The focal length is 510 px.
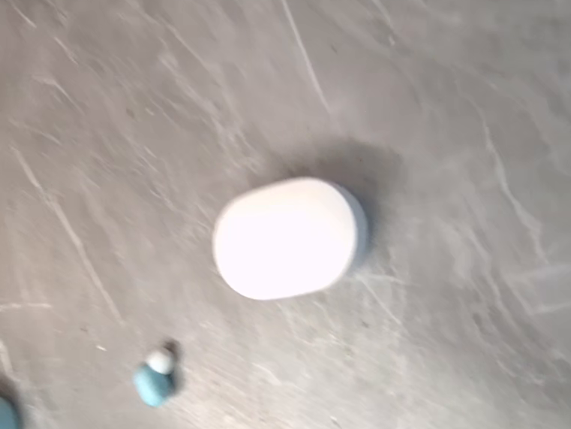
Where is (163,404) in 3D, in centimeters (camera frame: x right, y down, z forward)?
(-6.4, 9.3, 24.7)

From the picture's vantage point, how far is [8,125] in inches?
11.57

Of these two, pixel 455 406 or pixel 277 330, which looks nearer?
pixel 455 406

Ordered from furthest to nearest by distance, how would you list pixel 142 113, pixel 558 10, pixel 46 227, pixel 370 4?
pixel 46 227 → pixel 142 113 → pixel 370 4 → pixel 558 10

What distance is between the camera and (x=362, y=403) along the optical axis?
0.208 meters

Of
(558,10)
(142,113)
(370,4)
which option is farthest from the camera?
(142,113)

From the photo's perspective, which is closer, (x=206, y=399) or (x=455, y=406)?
(x=455, y=406)

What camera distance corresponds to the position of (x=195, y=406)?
0.240 meters

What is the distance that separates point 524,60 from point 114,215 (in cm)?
18.9

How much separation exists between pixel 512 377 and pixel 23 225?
0.868ft

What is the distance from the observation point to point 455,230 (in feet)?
0.647

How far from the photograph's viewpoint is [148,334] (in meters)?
0.252

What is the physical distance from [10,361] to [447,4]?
0.296 metres

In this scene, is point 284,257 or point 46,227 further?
point 46,227

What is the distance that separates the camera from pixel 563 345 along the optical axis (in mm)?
183

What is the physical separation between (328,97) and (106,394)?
18.6 cm

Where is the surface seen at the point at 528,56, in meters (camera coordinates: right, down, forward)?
(0.077, -0.046, 0.191)

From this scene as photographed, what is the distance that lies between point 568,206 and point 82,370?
24.0 centimetres

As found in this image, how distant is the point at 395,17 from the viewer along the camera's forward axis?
8.17 inches

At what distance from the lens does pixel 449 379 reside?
19.6 centimetres

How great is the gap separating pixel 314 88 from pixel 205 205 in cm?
6.8

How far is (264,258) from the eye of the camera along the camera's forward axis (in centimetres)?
19.8

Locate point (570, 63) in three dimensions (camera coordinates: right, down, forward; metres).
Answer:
(0.088, -0.043, 0.186)
